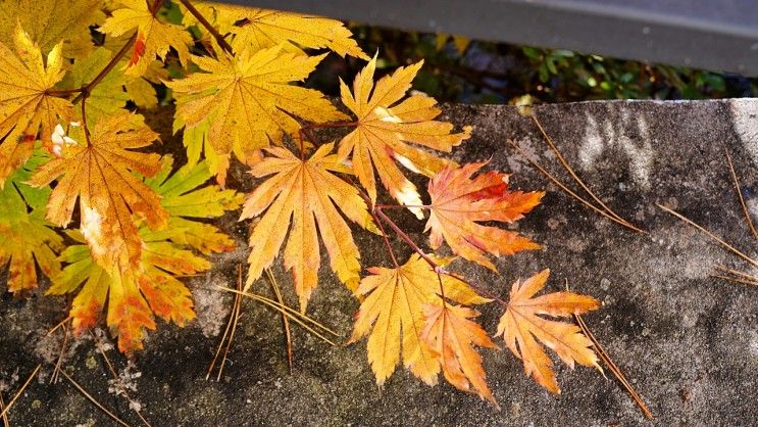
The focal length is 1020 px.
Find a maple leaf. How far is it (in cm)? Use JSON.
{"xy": [250, 99], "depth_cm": 52.9}
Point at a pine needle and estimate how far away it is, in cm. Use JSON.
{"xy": [569, 190], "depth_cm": 64.6}
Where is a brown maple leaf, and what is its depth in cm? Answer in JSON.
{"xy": [546, 329], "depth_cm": 57.6}
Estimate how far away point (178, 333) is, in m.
0.617
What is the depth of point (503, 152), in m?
0.651
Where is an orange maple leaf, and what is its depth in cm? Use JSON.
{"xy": [303, 211], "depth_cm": 54.5}
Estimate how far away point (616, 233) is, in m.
0.642
